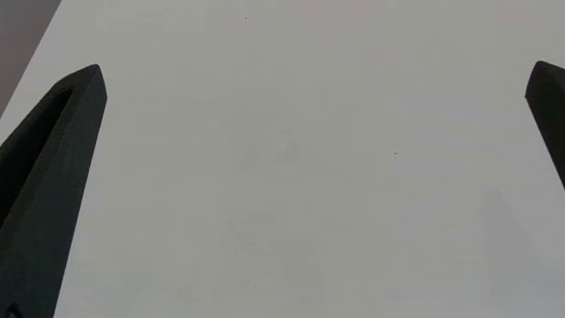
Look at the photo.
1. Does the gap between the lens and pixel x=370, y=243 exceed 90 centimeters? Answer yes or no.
No
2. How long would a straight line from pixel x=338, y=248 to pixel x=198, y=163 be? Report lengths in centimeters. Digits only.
12.1
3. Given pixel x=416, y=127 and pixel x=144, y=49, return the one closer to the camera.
pixel x=416, y=127
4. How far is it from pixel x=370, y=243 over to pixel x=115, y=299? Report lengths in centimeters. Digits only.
16.2
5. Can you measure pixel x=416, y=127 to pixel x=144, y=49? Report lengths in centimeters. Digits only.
25.1
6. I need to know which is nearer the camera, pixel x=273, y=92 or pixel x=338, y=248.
pixel x=338, y=248
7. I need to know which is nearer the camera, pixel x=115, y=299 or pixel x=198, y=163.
pixel x=115, y=299
